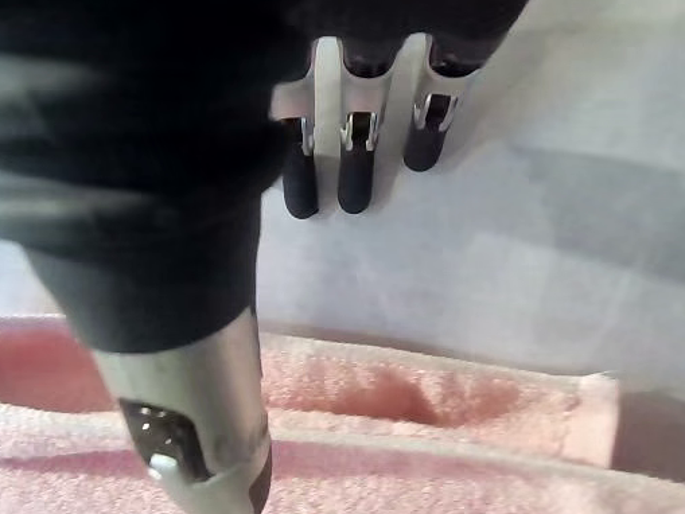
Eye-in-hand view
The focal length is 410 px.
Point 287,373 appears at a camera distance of 7 inches.
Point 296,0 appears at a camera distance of 2 inches.
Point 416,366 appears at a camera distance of 8 inches.
